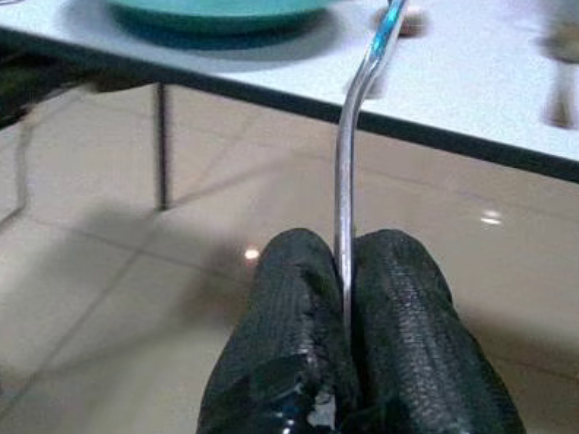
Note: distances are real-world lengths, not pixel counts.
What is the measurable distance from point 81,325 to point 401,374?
1.103m

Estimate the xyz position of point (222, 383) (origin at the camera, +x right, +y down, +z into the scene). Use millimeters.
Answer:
(-7, 18, 64)

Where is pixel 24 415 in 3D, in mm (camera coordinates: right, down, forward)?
(-417, 312, 939)

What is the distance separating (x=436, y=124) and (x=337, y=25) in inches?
6.40

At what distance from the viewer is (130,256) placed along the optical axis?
1229mm

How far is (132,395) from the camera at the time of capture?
0.969 m

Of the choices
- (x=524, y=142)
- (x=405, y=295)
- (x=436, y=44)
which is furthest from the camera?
(x=436, y=44)

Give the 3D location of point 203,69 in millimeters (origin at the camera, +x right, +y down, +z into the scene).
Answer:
(-58, -100, 404)

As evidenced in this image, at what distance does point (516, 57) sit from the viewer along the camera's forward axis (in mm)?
486

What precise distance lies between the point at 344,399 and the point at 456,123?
13.71 inches

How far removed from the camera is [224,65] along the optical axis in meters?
0.415

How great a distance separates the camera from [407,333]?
67 millimetres

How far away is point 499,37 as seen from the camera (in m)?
0.520

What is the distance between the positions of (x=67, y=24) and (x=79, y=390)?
0.702m

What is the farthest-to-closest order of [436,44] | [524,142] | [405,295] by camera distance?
[436,44]
[524,142]
[405,295]

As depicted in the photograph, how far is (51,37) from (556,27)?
0.408 m

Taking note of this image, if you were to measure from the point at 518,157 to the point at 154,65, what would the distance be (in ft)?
0.801

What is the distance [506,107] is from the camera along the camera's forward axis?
1.348 ft

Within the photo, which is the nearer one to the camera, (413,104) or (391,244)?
(391,244)

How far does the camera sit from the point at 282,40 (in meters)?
0.461

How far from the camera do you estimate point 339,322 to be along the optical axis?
72mm

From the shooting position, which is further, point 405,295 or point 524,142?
point 524,142

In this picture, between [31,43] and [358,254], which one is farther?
[31,43]
